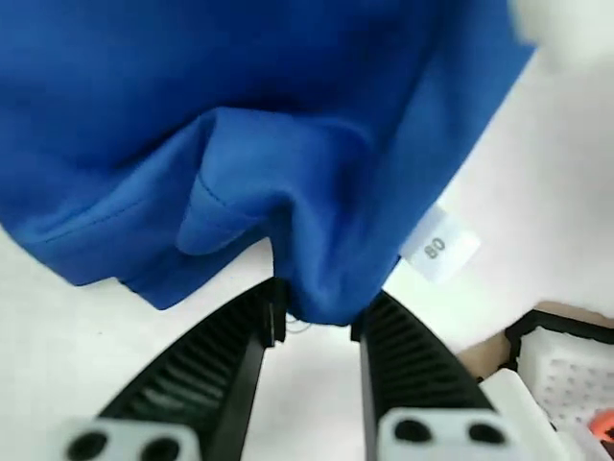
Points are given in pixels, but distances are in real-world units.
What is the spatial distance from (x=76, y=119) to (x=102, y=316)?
7.9 cm

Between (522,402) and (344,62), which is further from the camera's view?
(522,402)

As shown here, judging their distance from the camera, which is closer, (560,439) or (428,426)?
(428,426)

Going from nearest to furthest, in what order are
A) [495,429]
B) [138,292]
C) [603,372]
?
[495,429]
[138,292]
[603,372]

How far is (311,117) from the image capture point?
5.46 inches

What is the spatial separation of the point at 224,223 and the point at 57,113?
0.06 metres

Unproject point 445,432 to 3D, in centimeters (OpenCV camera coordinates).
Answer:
(2.4, 3.4, 7.4)

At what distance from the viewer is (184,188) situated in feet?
0.47

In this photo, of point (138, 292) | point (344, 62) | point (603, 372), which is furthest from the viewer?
point (603, 372)

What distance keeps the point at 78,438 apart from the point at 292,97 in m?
0.11

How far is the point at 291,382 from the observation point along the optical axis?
0.661 feet

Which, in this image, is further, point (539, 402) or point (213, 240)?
point (539, 402)

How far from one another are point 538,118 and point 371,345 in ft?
0.34

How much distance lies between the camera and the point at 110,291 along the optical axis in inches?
6.58

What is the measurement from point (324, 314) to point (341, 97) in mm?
66

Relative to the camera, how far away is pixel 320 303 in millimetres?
125

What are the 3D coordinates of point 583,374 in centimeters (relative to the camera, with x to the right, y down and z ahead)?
(12.6, 6.5, 19.7)

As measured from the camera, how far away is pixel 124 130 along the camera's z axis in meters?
0.14

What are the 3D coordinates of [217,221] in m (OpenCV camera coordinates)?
(-0.027, -0.003, 0.131)

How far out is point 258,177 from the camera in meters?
0.13

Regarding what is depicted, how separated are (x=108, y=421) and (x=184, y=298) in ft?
0.31

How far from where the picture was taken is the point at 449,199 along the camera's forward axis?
162mm

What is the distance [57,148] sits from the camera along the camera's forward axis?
0.452 feet
